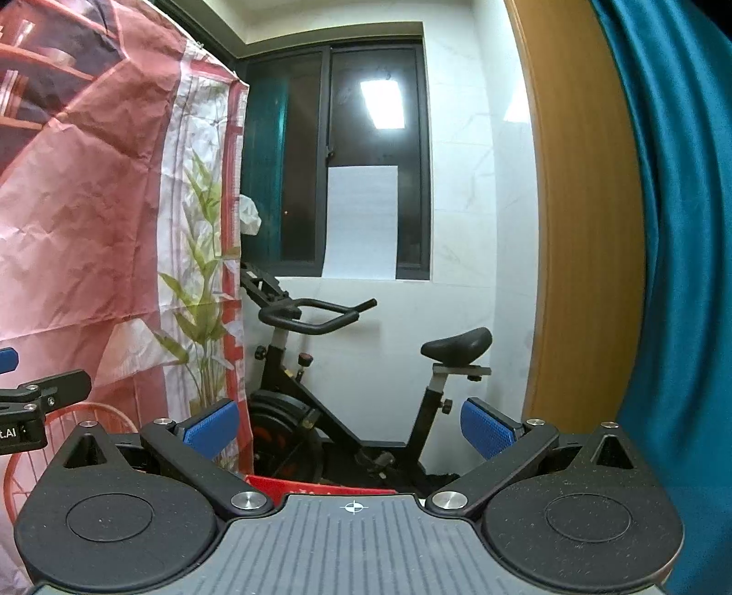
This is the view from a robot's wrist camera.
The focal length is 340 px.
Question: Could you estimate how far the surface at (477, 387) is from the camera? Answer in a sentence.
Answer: It's 1.38 meters away.

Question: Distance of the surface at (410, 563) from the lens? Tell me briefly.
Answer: 0.04 meters from the camera.

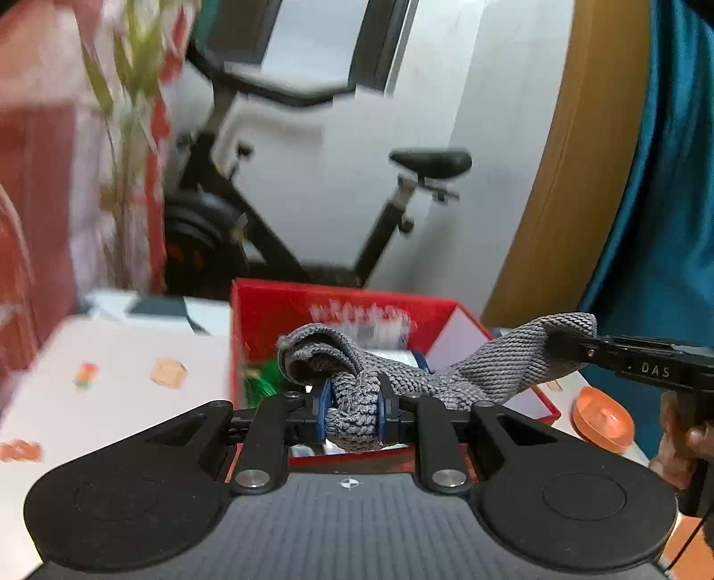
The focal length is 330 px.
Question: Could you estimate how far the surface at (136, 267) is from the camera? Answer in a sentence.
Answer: It's 0.62 meters away.

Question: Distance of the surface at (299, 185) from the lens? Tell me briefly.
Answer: 1.14 meters from the camera.

